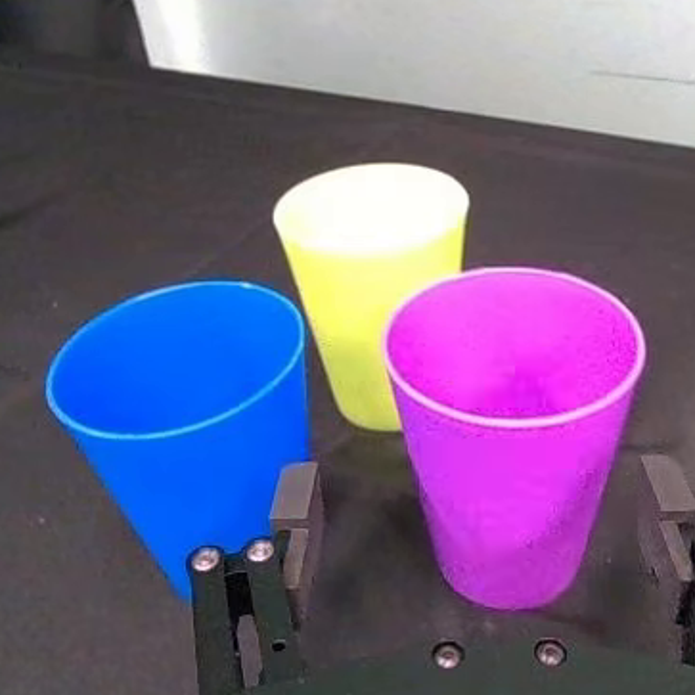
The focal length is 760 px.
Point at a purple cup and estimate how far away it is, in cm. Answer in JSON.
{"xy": [515, 429], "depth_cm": 15.9}
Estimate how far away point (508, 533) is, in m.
0.187
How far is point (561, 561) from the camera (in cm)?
20.4
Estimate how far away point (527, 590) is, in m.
0.209
